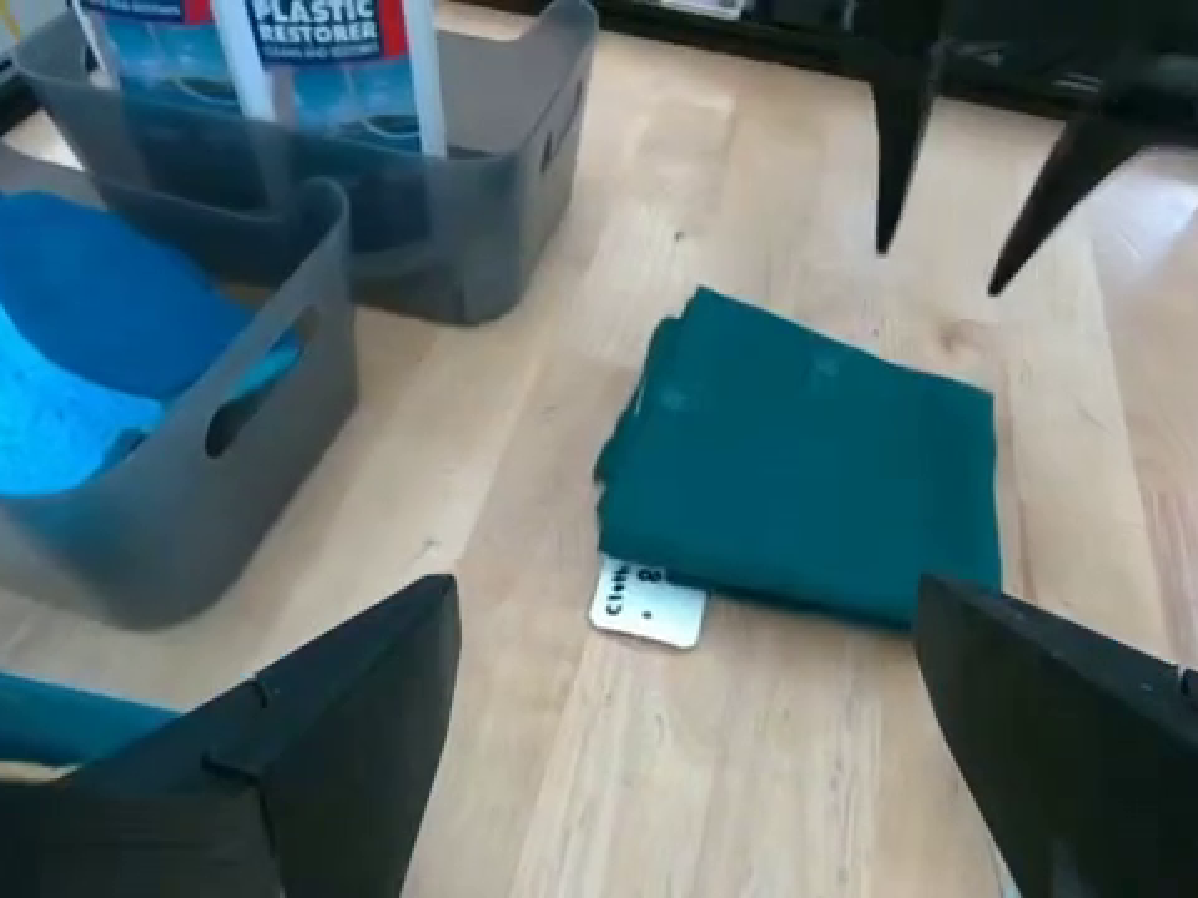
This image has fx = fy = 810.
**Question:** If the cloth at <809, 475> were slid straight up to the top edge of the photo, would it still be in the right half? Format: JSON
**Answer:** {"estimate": "yes"}

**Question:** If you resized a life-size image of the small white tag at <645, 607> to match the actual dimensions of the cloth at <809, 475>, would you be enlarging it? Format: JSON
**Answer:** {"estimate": "yes"}

